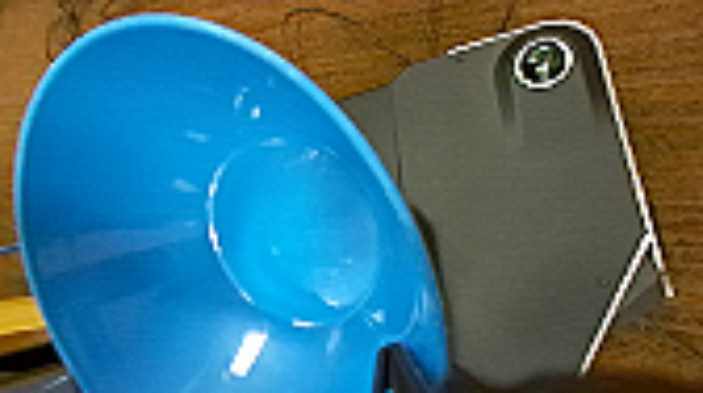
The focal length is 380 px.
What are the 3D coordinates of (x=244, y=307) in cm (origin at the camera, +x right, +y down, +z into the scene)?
(-4.9, 5.2, 17.5)

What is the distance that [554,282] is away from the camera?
1.198ft

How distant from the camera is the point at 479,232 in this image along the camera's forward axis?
0.411m

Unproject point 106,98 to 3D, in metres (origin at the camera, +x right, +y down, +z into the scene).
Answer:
(-0.086, -0.035, 0.133)

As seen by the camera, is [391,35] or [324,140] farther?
[391,35]

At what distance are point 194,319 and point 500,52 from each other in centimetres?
41.7

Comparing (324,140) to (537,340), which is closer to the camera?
(324,140)

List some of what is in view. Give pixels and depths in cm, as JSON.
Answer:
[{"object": "blue bowl", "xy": [211, 219], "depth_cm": 17.2}]

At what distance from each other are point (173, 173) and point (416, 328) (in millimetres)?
117

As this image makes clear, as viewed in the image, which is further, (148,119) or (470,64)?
(470,64)

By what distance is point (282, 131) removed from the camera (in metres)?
0.139

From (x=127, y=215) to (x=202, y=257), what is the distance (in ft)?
0.117

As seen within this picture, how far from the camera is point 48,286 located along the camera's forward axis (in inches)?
5.86

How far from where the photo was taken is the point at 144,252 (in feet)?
0.535

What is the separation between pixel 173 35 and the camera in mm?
111

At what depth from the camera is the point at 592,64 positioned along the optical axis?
385mm

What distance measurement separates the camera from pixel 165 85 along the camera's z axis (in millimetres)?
132

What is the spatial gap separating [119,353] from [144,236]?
4.9cm
